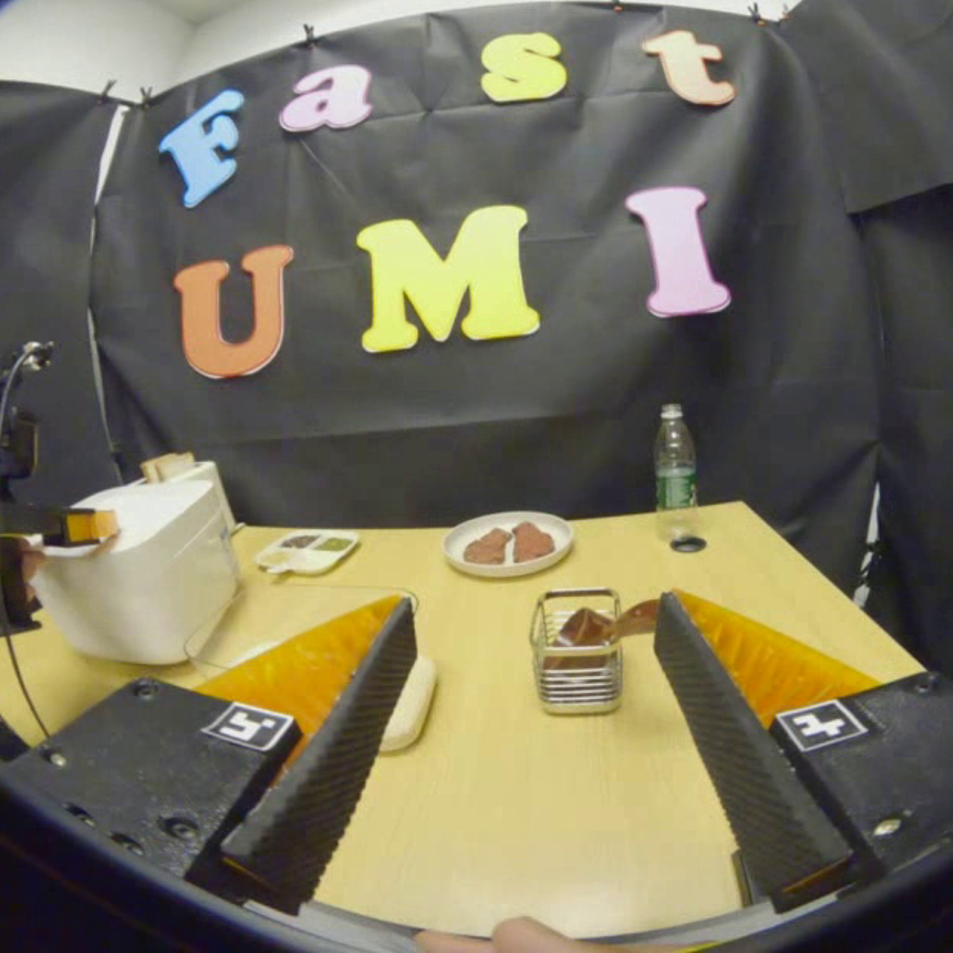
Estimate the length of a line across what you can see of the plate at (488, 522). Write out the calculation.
Physical span ≈ 20.3 cm
Opposite edges: (444, 544), (572, 544)
Apparent span = 572 - 444 = 128 px
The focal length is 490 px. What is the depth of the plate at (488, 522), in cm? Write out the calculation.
Depth = focal length · physical span / apparent span = 490 · 20.3 / 128 = 77.7 cm
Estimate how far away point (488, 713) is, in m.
0.364
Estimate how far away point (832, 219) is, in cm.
83.7
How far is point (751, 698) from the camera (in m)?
0.083
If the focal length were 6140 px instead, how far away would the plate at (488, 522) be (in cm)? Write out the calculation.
Depth = focal length · physical span / apparent span = 6140 · 20.3 / 128 = 973.8 cm
